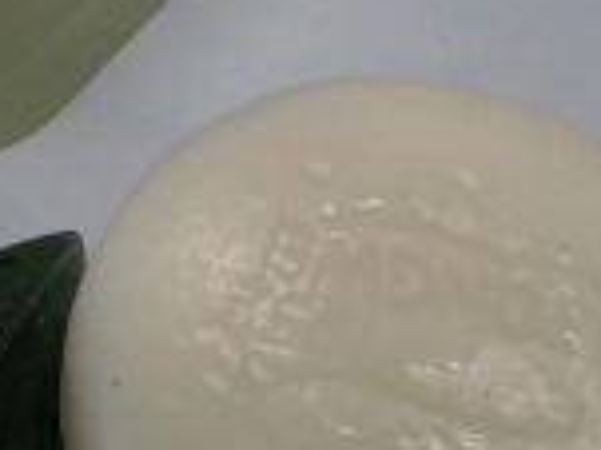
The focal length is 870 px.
depth reading for point (x=161, y=308)	73mm.
distance camera to point (x=125, y=360)	71mm.
Distance (point (x=161, y=308), point (x=539, y=21))	100mm.
depth separation point (x=288, y=209) to point (x=539, y=21)	71mm.
depth of point (x=487, y=193)	78mm.
point (x=288, y=348) depth	70mm.
point (x=288, y=348) → point (x=125, y=360) length	13mm.
